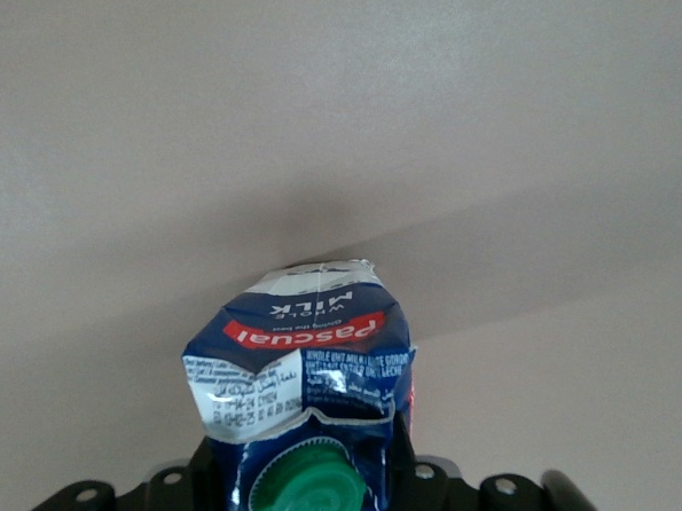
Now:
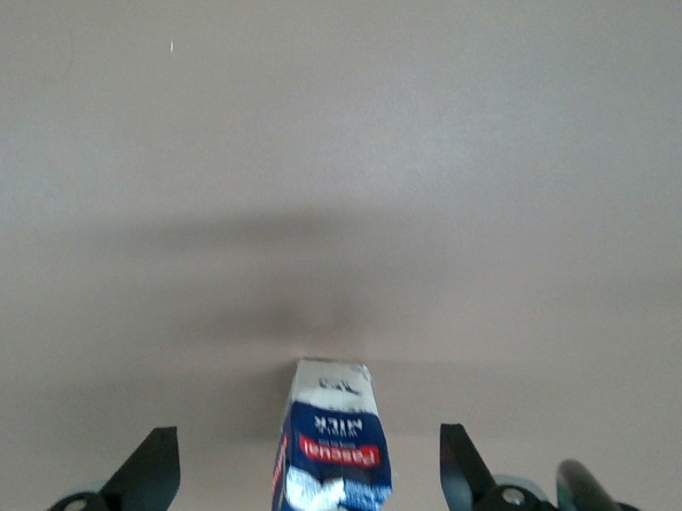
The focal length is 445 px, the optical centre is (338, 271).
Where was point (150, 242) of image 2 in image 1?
[0, 151]
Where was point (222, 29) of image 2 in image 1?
out of view
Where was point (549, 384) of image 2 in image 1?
[629, 221]
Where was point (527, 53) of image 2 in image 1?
out of view
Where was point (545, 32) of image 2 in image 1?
out of view
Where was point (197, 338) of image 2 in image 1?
[113, 276]
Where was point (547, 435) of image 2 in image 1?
[638, 298]
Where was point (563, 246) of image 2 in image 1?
out of view
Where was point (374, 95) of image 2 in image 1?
out of view
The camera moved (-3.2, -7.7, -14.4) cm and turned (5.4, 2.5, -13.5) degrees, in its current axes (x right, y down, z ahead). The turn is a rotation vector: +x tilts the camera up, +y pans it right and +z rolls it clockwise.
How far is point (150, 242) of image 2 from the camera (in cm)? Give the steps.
Same point in image 1: (0, 151)
Lens distortion: small
With the camera's turn undone = (0, 151) rotated by (-5.4, -2.5, 13.5) degrees = (12, 114)
Disparity in x = 12 - 150 = -138 px
Pixels from centre = 12 - 338 = -326 px
Depth = (focal length * move right - pixels from centre * move ahead) / disparity = (445 * (-3.2) - (-326) * (-14.4)) / (-138) = (-1424 - 4694.4) / (-138) = -6118.4 / (-138) = 44.3 cm
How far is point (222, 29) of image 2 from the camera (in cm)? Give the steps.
Same point in image 1: out of view, so can't triangulate
Depth: about 39.6 cm
